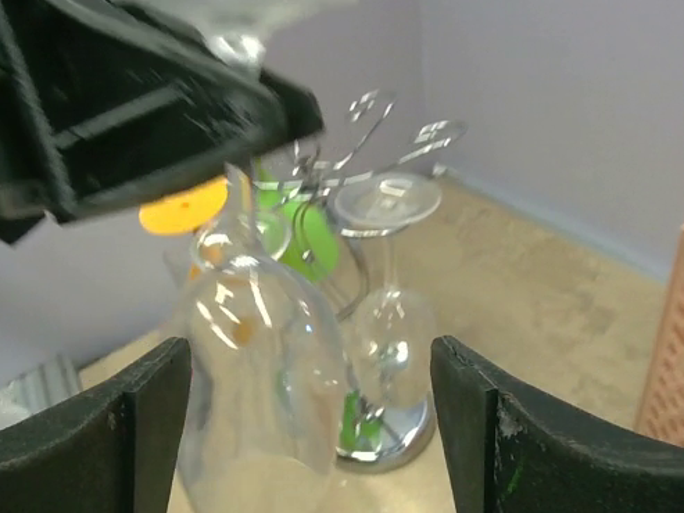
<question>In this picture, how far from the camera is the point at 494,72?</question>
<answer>The camera is 84.8 cm from the point at 494,72.</answer>
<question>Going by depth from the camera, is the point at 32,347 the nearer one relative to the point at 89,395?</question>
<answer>nope</answer>
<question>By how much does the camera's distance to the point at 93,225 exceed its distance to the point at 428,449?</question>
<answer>18.3 cm farther.</answer>
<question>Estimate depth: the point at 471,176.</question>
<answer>101.2 cm, roughly.</answer>
